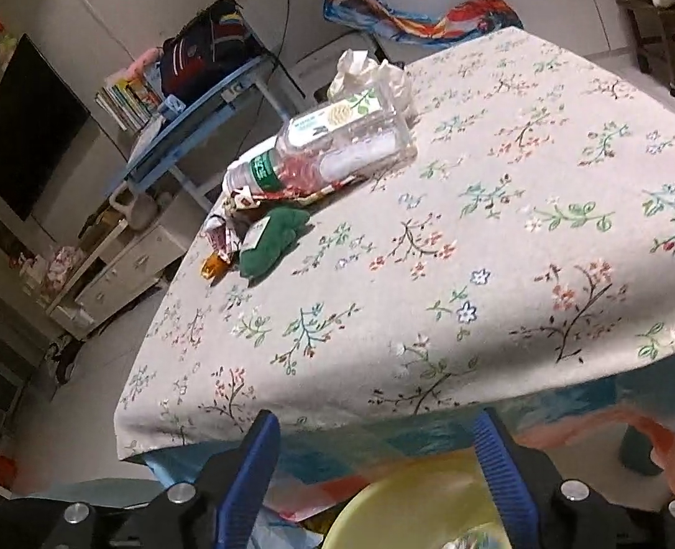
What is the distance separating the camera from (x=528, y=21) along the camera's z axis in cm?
96.5

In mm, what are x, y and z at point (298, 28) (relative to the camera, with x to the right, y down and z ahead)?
(-182, -994, 1304)

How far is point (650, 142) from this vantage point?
0.15 meters

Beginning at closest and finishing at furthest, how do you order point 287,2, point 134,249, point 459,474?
point 459,474 < point 287,2 < point 134,249

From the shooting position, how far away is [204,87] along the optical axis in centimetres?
108.6

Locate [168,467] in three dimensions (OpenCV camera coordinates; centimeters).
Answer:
(-16.8, 17.8, 30.9)

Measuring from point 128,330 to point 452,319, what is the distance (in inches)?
83.68

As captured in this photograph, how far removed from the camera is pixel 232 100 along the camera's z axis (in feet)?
3.71

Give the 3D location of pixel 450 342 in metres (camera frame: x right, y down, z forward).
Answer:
(0.049, 0.029, 0.158)

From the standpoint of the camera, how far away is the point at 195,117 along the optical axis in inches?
45.68

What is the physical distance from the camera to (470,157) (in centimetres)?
24.3

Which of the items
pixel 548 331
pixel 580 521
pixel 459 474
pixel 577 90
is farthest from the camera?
pixel 459 474

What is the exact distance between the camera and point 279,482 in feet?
1.05

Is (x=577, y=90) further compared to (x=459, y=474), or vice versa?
(x=459, y=474)

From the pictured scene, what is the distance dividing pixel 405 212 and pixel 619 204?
0.433 ft

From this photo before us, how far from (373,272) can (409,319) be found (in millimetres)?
49

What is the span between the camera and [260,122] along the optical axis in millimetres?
1552

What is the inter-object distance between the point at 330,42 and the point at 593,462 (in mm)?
1411

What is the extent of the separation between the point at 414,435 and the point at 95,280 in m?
2.27

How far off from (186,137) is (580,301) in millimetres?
1355

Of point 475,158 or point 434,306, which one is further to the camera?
point 475,158

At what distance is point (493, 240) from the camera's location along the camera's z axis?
173 mm

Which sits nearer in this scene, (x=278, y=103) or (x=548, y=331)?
(x=548, y=331)
